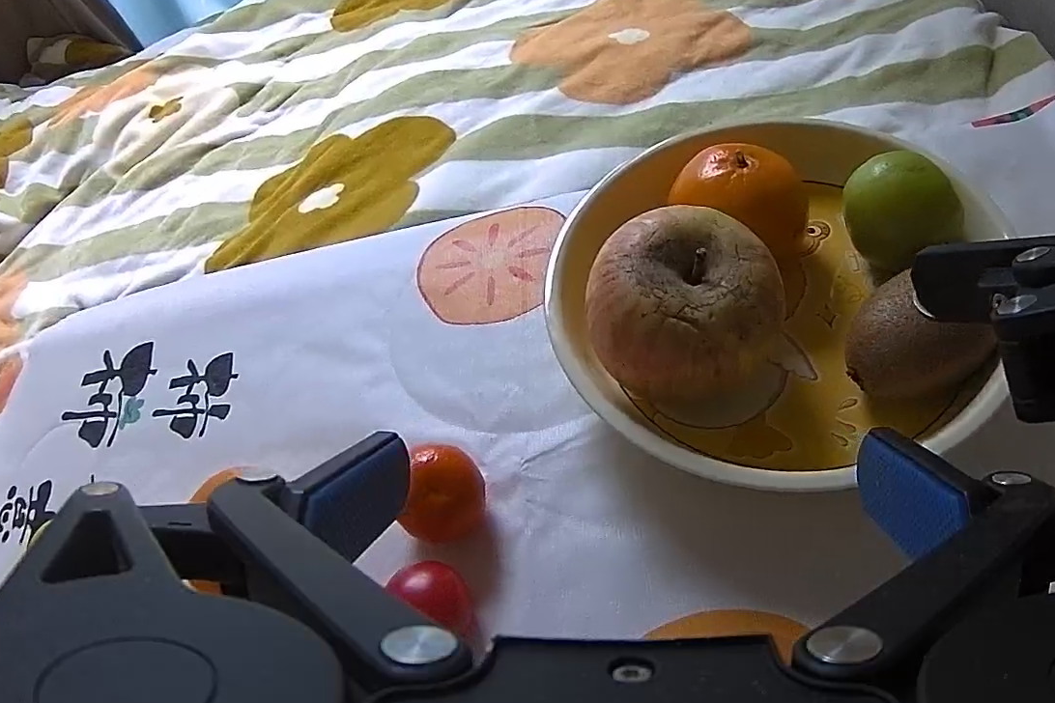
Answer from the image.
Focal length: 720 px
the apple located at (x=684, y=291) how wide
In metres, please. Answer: 0.068 m or so.
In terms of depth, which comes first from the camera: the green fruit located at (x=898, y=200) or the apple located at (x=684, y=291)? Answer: That's the apple.
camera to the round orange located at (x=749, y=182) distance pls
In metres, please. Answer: Estimated at 0.290 m.
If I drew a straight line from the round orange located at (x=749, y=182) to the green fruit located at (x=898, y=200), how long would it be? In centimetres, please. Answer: I get 6.3 cm.
